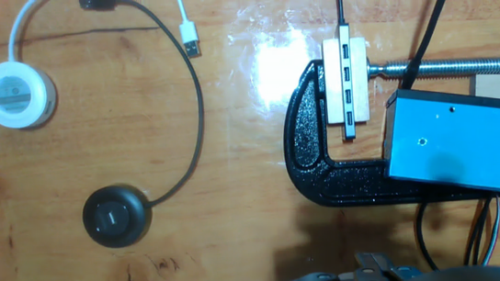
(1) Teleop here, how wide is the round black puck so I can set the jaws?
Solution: 6.1 centimeters
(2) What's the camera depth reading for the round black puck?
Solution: 39.3 centimeters
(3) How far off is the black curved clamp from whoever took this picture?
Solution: 40.0 centimeters
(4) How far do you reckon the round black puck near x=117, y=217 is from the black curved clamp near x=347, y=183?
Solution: 22.1 centimeters
